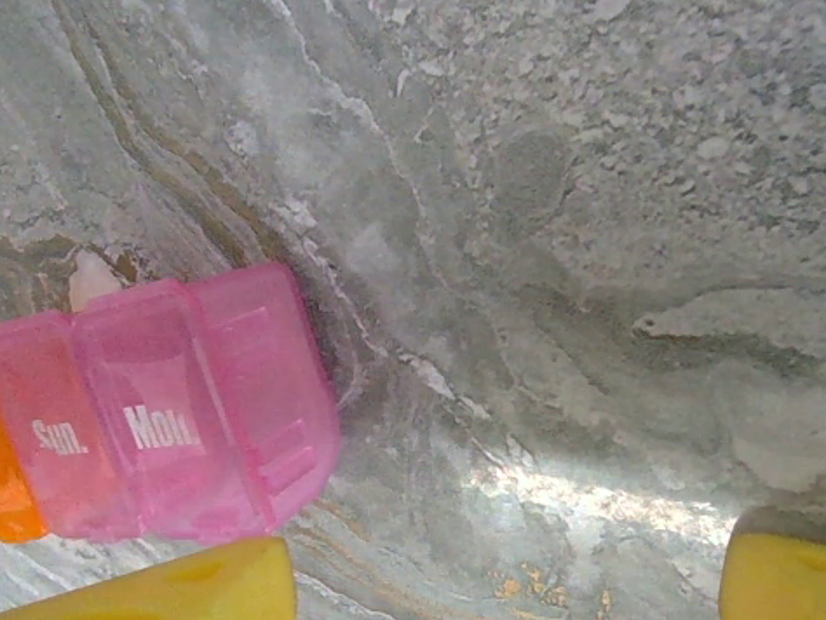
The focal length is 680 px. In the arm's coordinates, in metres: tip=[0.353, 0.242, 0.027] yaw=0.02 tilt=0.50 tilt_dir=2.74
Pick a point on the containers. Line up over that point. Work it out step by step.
Containers: at (155, 413)
Going straight down, the gripper lands at: (546, 521)
Offset right in the image ≈ -0.051 m
Offset up in the image ≈ 0.019 m
Image right, in the arm's axes = (cos(yaw), sin(yaw)) = (cos(0.02), sin(0.02)) = (1.000, 0.020)
Image up, in the arm's axes = (-sin(yaw), cos(yaw)) = (-0.020, 1.000)
Move = offset right * image right + offset up * image up = -0.051 * (1.000, 0.020) + 0.019 * (-0.020, 1.000) = (-0.051, 0.018) m
Goal = tip + move = (0.353, 0.242) + (-0.051, 0.018) = (0.302, 0.260) m
Distance to move = sqrt((-0.051)^2 + 0.018^2) = 0.054 m
Lined up already (within 0.02 m)? 0.054 >= 0.02, so no
